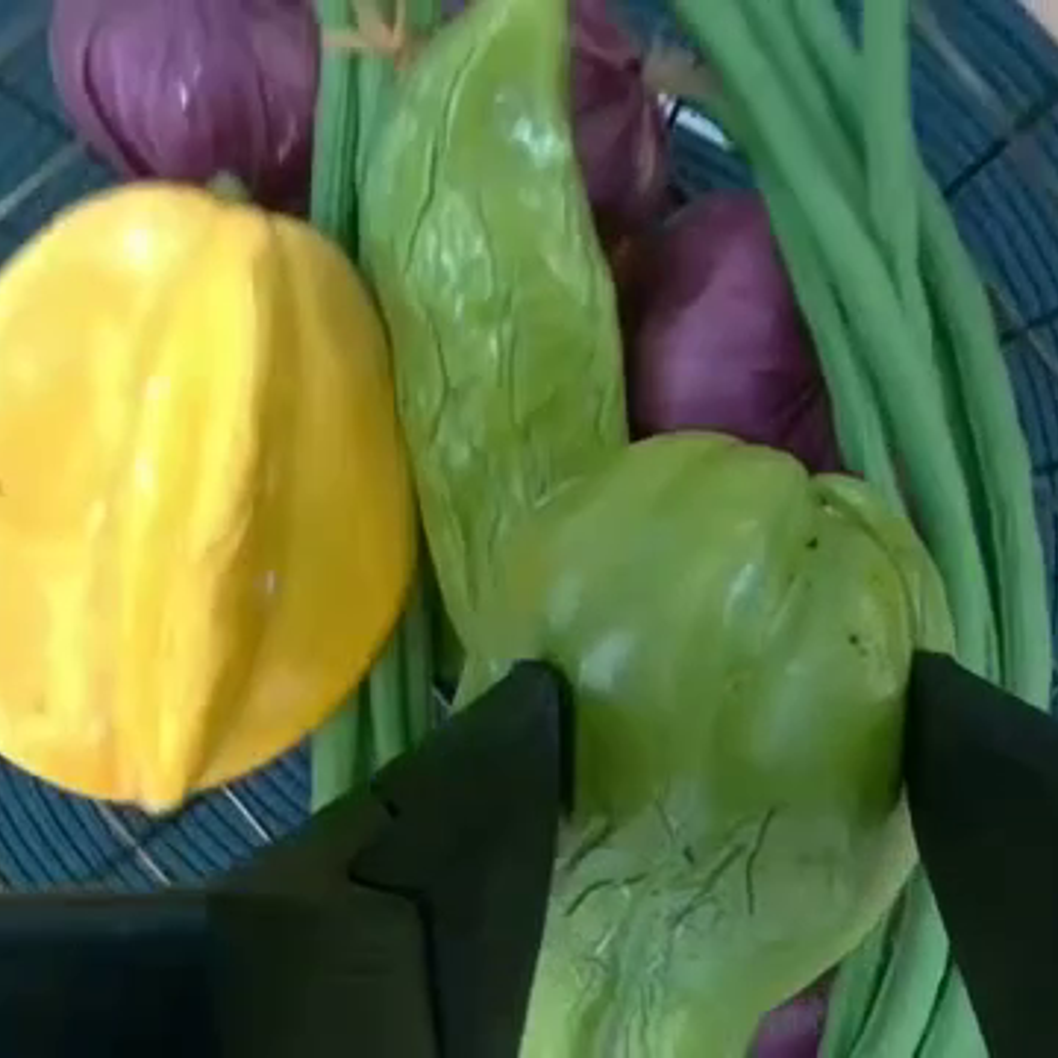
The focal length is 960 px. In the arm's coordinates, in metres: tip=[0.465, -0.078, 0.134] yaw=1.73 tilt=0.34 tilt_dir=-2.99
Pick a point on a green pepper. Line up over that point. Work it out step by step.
Green pepper: at (715, 636)
Spot straight below the gripper: (725, 704)
Gap right in the picture ≈ -0.002 m
Gap up in the picture ≈ 0.009 m
Picture right, in the arm's axes = (cos(yaw), sin(yaw)) = (cos(1.73), sin(1.73)) = (-0.159, 0.987)
Picture up, in the arm's axes = (-sin(yaw), cos(yaw)) = (-0.987, -0.159)
Move = gap right × picture right + gap up × picture up = -0.002 × (-0.159, 0.987) + 0.009 × (-0.987, -0.159) = (-0.009, -0.003) m
New position = tip + move = (0.465, -0.078) + (-0.009, -0.003) = (0.456, -0.081) m
Distance to move = √((-0.009)² + (-0.003)²) = 0.009 m
Lined up to begin with (within 0.02 m)? 0.009 < 0.02, so yes
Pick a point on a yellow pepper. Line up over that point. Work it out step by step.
Yellow pepper: at (160, 483)
Spot straight below the gripper: (725, 704)
Gap right in the picture ≈ -0.077 m
Gap up in the picture ≈ 0.027 m
Picture right, in the arm's axes = (cos(yaw), sin(yaw)) = (cos(1.73), sin(1.73)) = (-0.159, 0.987)
Picture up, in the arm's axes = (-sin(yaw), cos(yaw)) = (-0.987, -0.159)
Move = gap right × picture right + gap up × picture up = -0.077 × (-0.159, 0.987) + 0.027 × (-0.987, -0.159) = (-0.014, -0.080) m
New position = tip + move = (0.465, -0.078) + (-0.014, -0.080) = (0.451, -0.158) m
Distance to move = √((-0.014)² + (-0.080)²) = 0.081 m
Lined up to begin with (within 0.02 m)? 0.081 ≥ 0.02, so no
